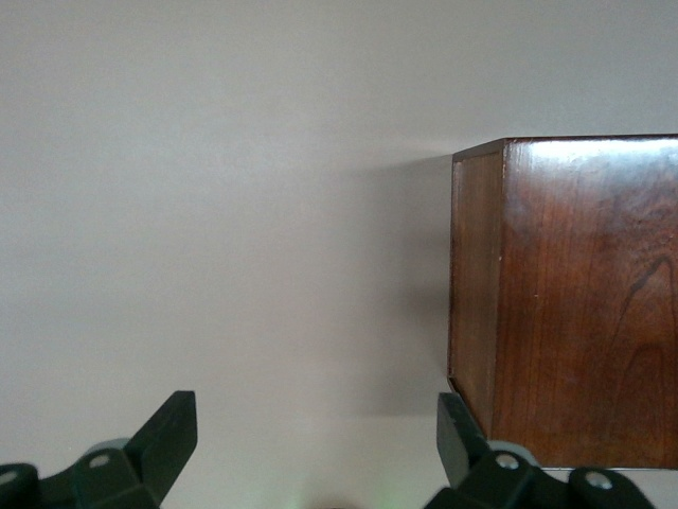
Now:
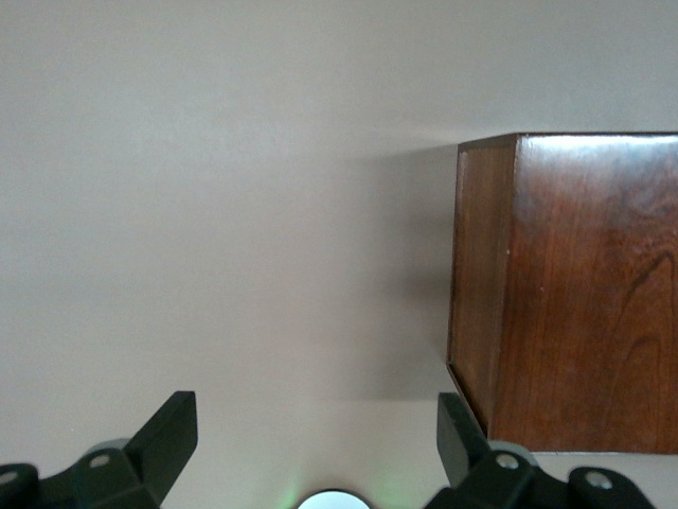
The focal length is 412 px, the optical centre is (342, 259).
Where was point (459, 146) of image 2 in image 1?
[453, 156]
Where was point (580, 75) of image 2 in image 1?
[572, 84]
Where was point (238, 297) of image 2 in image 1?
[235, 311]
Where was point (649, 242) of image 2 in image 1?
[646, 246]
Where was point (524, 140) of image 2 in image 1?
[512, 145]
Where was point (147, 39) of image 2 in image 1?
[145, 60]
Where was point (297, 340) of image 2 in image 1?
[294, 355]
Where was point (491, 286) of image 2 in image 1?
[485, 295]
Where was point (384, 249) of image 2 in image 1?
[380, 261]
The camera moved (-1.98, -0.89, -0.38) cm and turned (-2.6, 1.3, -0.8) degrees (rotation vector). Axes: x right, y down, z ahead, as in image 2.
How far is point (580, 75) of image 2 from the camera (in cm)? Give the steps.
Match in image 1: (572, 84)
Lens distortion: small
With the camera's turn undone = (572, 84) rotated by (2.6, -1.3, 0.8) degrees = (567, 67)
Disparity in x = 567 - 580 = -13 px
Pixels from centre = 567 - 342 = 225 px
Depth = (focal length × move right - pixels from centre × move ahead) / disparity = (412 × (-1.98) - 225 × (-0.38)) / (-13) = (-815.76 - (-85.5)) / (-13) = -730.26 / (-13) = 56.2 cm
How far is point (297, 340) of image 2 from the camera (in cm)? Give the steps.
Match in image 1: (294, 355)
Lens distortion: small
With the camera's turn undone = (294, 355) rotated by (2.6, -1.3, 0.8) degrees = (284, 335)
Disparity in x = 284 - 297 = -13 px
Pixels from centre = 284 - 342 = -58 px
Depth = (focal length × move right - pixels from centre × move ahead) / disparity = (412 × (-1.98) - (-58) × (-0.38)) / (-13) = (-815.76 - 22.04) / (-13) = -837.8 / (-13) = 64.4 cm
